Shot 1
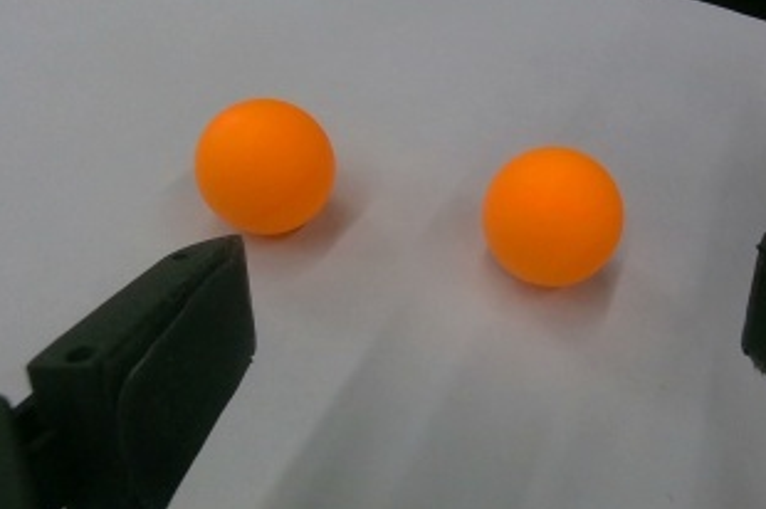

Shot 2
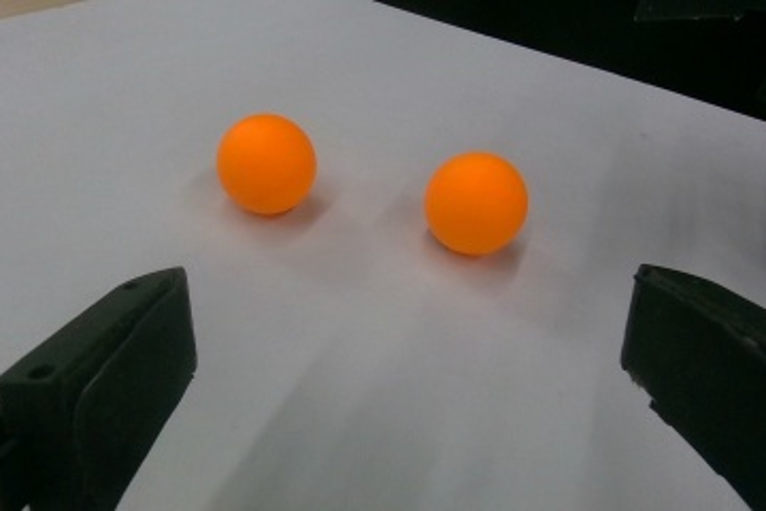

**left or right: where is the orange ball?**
left

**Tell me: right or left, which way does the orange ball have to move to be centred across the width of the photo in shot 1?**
right

